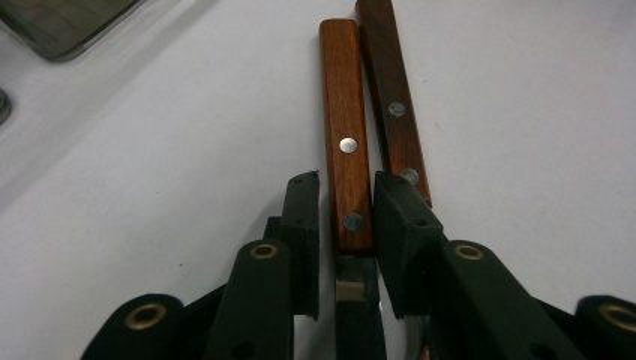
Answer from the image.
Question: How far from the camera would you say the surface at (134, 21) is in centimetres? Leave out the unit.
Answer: 15.1

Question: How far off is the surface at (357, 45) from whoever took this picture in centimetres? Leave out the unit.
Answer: 12.4

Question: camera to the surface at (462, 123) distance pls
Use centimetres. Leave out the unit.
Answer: 12.6

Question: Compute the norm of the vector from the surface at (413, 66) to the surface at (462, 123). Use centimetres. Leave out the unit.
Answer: 3.3

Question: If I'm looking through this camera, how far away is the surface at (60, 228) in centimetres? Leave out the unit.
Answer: 11.4

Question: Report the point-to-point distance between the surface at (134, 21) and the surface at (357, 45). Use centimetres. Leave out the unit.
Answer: 10.7

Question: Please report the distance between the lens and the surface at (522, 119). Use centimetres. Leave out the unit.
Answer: 12.7

